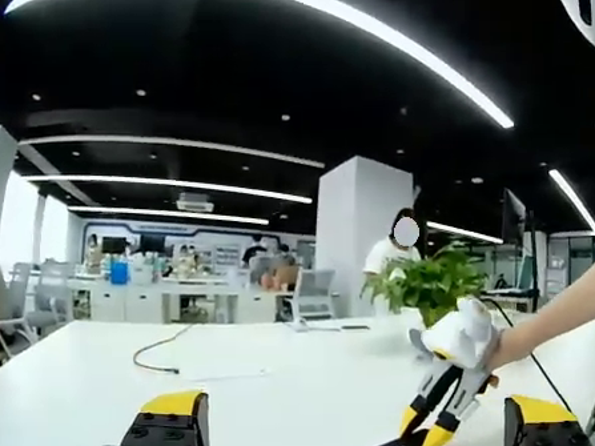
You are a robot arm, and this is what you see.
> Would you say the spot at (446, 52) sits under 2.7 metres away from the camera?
Yes.
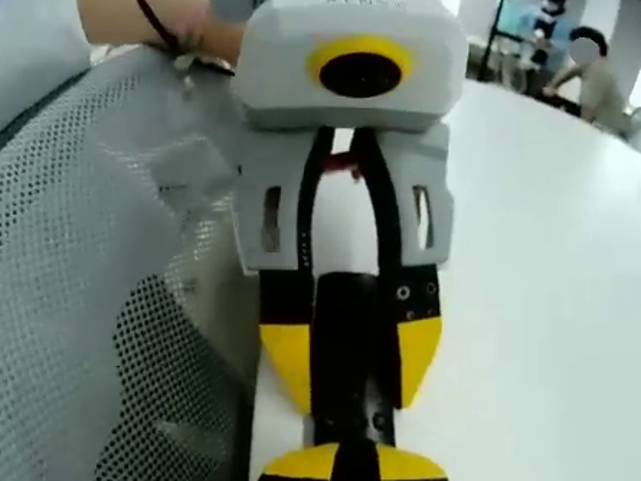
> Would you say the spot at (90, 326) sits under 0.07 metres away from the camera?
No.
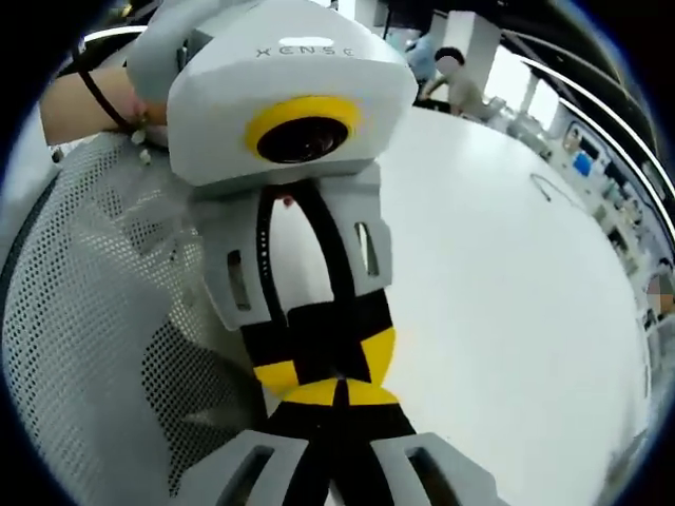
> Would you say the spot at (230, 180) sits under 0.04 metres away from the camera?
No.
